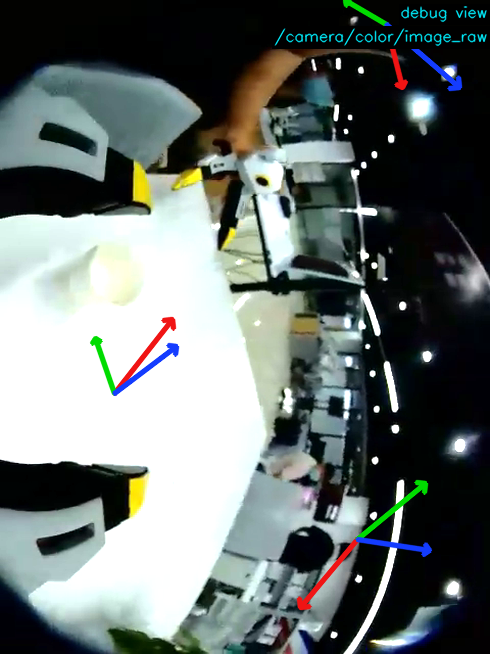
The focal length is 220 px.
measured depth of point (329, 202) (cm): 502
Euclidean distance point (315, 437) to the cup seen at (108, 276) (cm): 530
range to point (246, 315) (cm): 310
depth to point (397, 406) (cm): 330
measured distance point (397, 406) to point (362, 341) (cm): 233
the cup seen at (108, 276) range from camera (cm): 18
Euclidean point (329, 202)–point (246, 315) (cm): 476
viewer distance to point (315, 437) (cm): 451
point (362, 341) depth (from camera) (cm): 526
